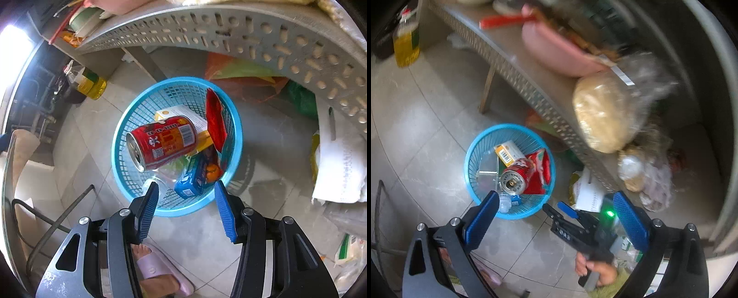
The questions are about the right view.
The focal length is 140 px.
Input: Compared to the pink board at (561, 52), how much farther from the lens is point (602, 188)? Roughly is fine.
Output: My estimate is 328 mm.
Input: Find how much deeper point (666, 179) is than point (607, 73) in this image. Roughly is fine.
Output: 100 mm.
Input: Determine the distance from point (466, 253) to the pink board at (561, 52). Roughly is fine.
Output: Somewhere around 300 mm.
Input: Tell me the distance from the camera to point (466, 253). Roughly is fine.
Output: Looks like 45 mm.
Input: Between point (607, 73) and point (602, 188), how far is it? Roughly is fine.
Output: I'd say 440 mm.
